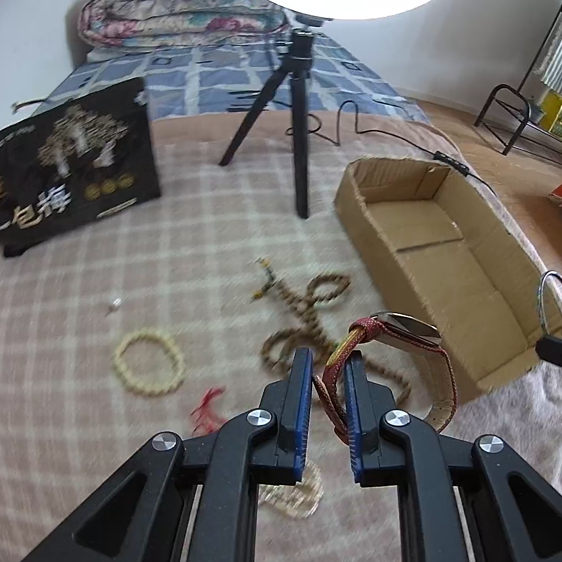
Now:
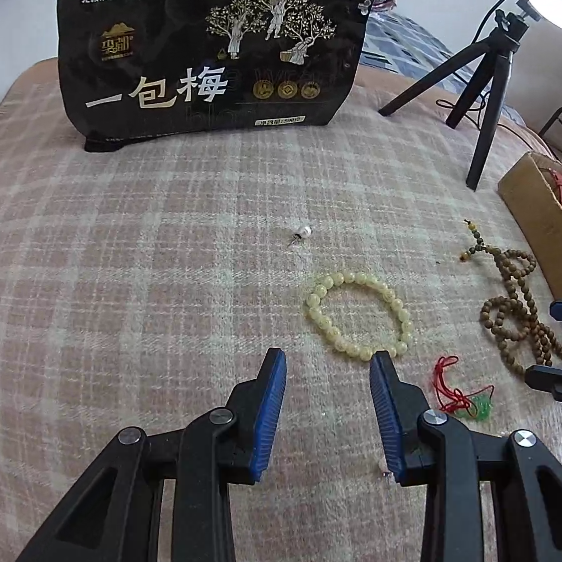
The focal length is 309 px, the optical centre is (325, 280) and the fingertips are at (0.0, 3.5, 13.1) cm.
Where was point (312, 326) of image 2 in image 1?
[116, 371]
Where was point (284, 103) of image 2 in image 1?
[111, 196]
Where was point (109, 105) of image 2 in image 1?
[3, 231]
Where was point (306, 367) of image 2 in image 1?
[111, 399]
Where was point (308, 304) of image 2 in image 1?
[113, 356]
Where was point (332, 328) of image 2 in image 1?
[126, 372]
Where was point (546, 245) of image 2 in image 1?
[371, 258]
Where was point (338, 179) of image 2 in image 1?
[152, 250]
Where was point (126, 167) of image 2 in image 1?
[25, 269]
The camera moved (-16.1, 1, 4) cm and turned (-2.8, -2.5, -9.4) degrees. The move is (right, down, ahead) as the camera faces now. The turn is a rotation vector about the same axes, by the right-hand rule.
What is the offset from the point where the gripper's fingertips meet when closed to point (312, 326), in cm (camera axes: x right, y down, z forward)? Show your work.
Same point in image 1: (116, 371)
Lens distortion: too large to triangulate
Estimated depth: about 16.8 cm
Right of the camera = (x - centre x) * depth / focal length = (312 - 325) * 16.8 / 309 = -0.7 cm
Down from the camera = (y - centre y) * depth / focal length = (326 - 280) * 16.8 / 309 = 2.5 cm
Offset = (right, down, depth) - fingertips = (-0.7, 2.5, 16.8) - (0.0, 3.5, 13.1) = (-0.7, -1.0, 3.7) cm
Between the fingers? no
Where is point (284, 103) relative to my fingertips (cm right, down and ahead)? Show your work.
Same point in image 1: (111, 196)
Lens distortion: too large to triangulate
Estimated depth: about 22.3 cm
Right of the camera: about -3.4 cm
Down from the camera: about -14.6 cm
Offset = (right, down, depth) - fingertips = (-3.4, -14.6, 22.3) - (0.0, 3.5, 13.1) = (-3.4, -18.1, 9.2) cm
Between the fingers? no
